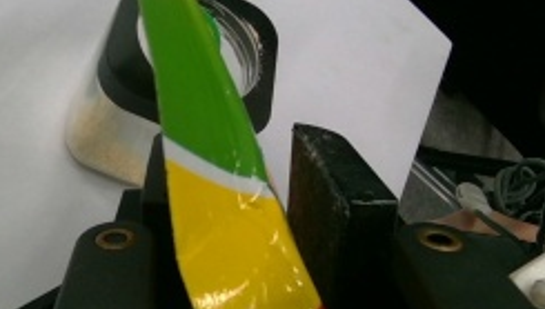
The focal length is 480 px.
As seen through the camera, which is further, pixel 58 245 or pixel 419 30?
pixel 419 30

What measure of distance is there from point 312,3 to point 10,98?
0.25 meters

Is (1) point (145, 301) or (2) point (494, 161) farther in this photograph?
(2) point (494, 161)

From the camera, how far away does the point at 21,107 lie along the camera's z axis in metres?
0.23

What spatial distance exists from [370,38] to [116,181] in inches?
10.13

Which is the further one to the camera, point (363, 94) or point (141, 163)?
point (363, 94)

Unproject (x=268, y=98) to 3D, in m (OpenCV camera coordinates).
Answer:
(-0.003, -0.024, 0.208)

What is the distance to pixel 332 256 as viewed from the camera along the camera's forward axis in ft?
0.27

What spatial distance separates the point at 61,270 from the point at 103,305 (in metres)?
0.17

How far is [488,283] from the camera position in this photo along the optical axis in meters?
0.07

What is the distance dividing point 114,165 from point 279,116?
0.421 ft

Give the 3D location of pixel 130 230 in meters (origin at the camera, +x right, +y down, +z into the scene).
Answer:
(-0.023, 0.012, 0.075)

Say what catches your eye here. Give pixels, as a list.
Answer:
- pouch (228, 258)

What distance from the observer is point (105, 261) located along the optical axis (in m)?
0.07

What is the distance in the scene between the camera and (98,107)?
0.717ft

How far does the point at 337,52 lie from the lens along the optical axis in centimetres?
38.3

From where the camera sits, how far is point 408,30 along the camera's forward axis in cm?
44.8

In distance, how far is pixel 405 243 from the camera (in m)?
0.08
